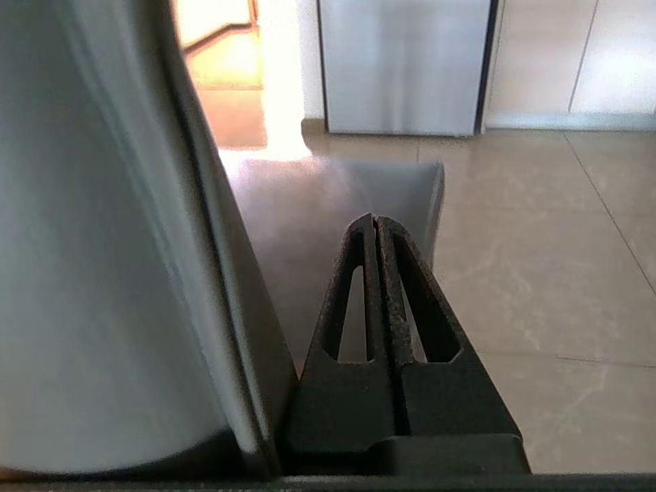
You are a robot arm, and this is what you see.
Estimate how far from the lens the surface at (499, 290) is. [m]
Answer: Roughly 1.09 meters.
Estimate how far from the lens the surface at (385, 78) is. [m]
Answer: Roughly 1.74 meters.
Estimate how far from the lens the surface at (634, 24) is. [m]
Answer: Roughly 1.50 meters.
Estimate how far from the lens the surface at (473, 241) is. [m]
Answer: Roughly 1.24 meters.
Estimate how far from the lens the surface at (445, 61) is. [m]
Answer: Roughly 1.65 meters.
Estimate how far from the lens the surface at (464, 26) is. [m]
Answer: Roughly 1.56 meters.
